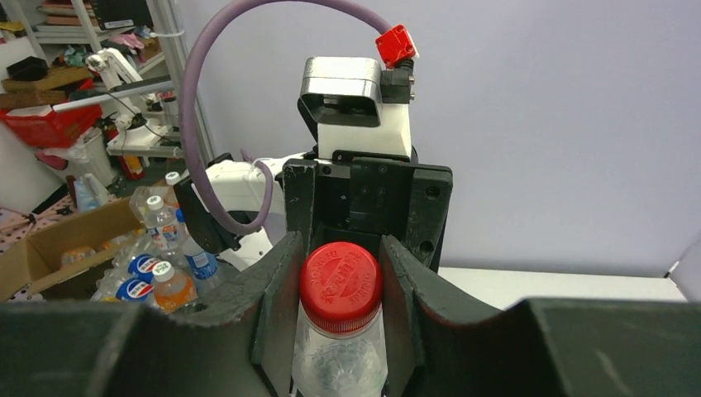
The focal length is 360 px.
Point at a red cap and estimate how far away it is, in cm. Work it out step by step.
Position in the image: (341, 276)
Endpoints: (340, 241), (340, 332)
Span in pixels = 332 - 241 = 91 px
Actual span: about 3.2 cm
Distance = focal length * actual span / span in pixels = 360 * 3.2 / 91 = 12.7 cm
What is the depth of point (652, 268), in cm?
82.1
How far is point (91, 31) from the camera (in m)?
2.191
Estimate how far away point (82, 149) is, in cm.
217.9
